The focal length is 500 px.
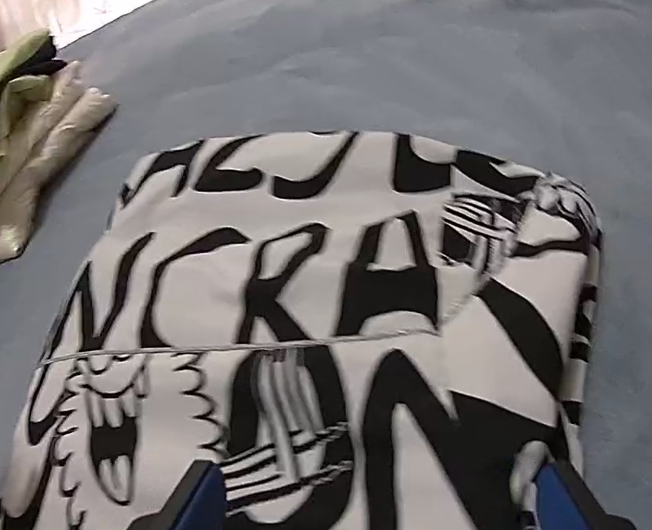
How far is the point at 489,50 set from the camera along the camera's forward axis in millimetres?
412

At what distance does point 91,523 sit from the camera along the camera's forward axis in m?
0.187

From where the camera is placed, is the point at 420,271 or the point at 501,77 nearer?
the point at 420,271

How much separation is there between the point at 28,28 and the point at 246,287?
1.446m

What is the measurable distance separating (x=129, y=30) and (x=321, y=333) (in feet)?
3.333

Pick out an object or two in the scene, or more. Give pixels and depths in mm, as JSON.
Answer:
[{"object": "garment", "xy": [329, 359], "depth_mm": 195}]

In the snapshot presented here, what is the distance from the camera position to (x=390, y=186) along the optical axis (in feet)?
0.862

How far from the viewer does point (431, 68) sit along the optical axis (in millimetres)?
418

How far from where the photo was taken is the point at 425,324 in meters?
0.195

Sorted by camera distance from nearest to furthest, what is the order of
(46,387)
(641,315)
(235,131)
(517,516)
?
(517,516)
(641,315)
(46,387)
(235,131)

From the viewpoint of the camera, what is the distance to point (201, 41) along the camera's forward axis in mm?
670

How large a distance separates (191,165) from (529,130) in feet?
0.755

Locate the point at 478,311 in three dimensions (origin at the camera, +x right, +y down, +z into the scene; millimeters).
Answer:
(60, 17, 190)

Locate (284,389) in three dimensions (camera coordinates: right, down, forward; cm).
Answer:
(-1.7, 4.9, 19.4)

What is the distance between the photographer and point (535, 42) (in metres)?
0.402

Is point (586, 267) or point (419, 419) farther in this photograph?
point (586, 267)

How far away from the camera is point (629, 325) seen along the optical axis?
202 mm

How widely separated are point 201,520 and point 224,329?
132 millimetres
